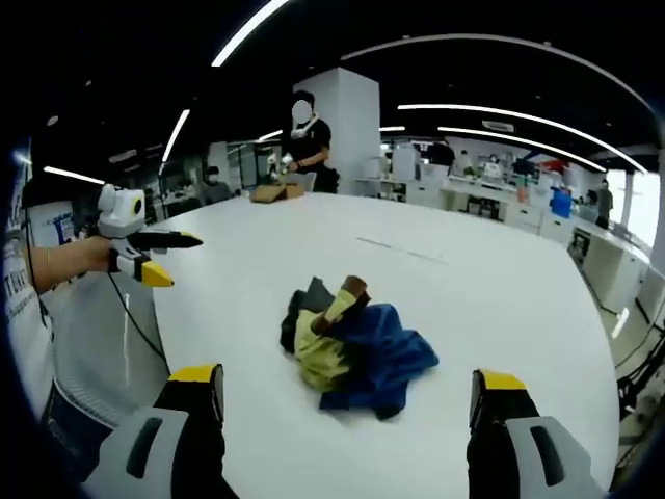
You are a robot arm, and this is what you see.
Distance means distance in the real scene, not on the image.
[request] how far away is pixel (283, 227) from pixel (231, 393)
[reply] 66.3 cm.
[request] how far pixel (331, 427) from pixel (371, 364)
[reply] 7.9 cm.
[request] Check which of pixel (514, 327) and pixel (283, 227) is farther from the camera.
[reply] Pixel (283, 227).
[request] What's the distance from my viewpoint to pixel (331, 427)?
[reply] 17.4 cm.
